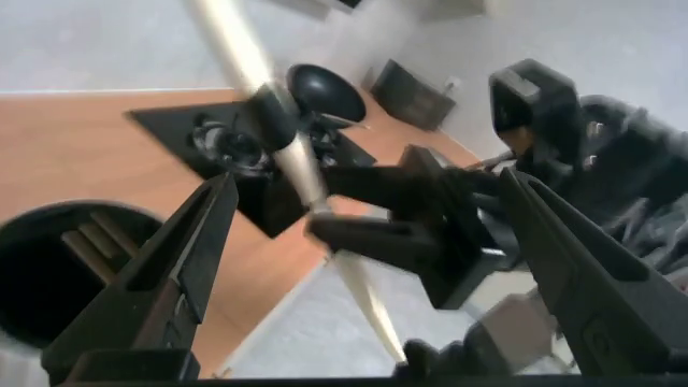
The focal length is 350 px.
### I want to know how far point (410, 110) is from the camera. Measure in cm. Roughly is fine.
153 cm

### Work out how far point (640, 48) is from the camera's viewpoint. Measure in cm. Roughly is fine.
136 cm

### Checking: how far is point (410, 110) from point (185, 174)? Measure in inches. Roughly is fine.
45 in

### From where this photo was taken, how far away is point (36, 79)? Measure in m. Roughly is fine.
0.54 m

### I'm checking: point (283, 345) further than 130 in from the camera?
no

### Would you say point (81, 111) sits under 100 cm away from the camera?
yes

